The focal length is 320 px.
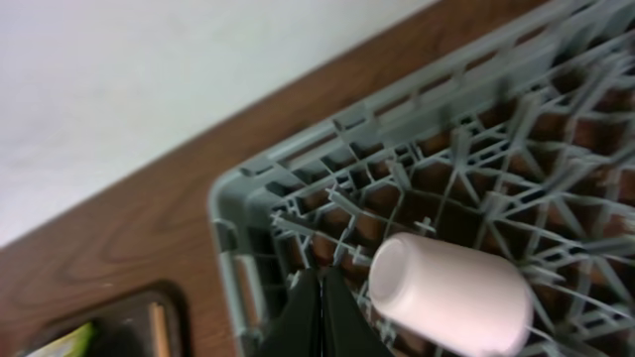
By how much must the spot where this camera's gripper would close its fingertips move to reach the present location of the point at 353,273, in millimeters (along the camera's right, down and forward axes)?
(39, 61, 226)

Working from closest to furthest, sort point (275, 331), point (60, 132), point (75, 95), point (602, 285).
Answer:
point (275, 331) < point (602, 285) < point (75, 95) < point (60, 132)

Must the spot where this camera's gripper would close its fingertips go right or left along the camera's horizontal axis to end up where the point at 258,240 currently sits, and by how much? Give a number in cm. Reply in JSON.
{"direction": "left", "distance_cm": 5.7}

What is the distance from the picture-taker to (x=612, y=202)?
0.245 meters

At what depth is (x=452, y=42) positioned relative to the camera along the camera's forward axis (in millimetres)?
357

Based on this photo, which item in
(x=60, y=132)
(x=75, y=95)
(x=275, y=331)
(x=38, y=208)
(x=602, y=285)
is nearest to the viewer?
(x=275, y=331)

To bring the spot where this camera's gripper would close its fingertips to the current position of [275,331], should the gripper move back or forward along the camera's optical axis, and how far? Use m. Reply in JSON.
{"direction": "back", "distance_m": 0.033}

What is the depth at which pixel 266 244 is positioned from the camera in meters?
0.338

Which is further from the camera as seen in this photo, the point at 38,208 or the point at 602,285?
the point at 38,208

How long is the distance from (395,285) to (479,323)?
0.167 feet

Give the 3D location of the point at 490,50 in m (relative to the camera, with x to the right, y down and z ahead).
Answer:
(0.135, -0.098, 0.246)

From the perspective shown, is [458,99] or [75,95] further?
[75,95]

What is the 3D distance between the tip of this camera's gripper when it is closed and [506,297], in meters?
0.151

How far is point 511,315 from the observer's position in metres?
0.184

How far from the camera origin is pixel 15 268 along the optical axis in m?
0.536

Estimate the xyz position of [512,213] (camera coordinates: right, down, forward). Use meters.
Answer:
(0.171, 0.032, 0.276)

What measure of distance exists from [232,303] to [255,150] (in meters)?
0.210

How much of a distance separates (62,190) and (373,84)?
47.6 cm

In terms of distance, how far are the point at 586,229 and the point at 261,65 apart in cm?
35.6

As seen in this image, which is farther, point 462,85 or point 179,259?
point 179,259

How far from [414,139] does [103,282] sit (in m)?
0.458

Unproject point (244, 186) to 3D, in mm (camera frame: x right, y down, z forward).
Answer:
(-68, 10, 311)

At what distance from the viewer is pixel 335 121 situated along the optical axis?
27.3 cm

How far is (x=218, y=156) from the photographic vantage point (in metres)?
0.437

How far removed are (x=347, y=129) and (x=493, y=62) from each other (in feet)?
0.435

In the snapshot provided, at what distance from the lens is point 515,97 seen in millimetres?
303

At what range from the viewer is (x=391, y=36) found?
0.389 m
